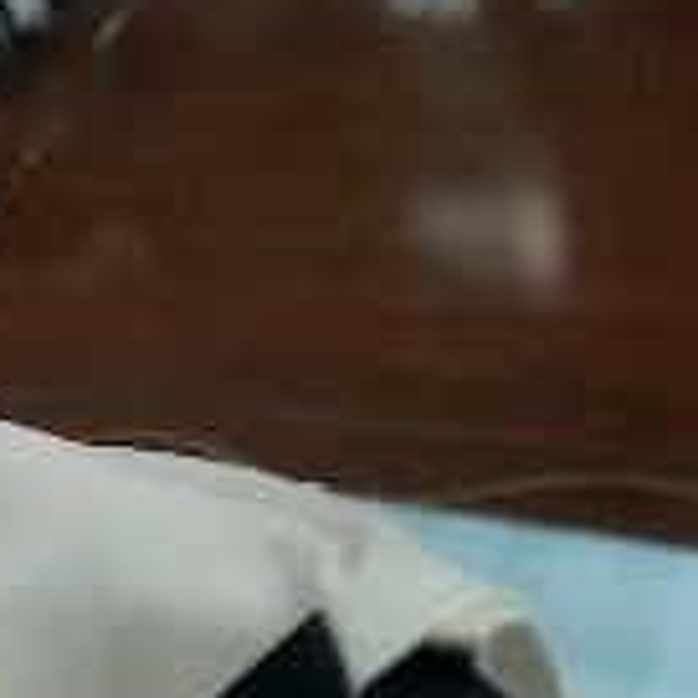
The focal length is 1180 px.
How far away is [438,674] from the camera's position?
0.518 feet

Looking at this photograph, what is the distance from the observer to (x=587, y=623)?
723 mm

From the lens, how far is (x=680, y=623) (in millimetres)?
710

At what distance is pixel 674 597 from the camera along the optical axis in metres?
0.720

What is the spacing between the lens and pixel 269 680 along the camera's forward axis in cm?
15.6

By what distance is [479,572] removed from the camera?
2.509 ft

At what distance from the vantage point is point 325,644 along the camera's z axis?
17.3cm

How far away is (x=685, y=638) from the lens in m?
0.703
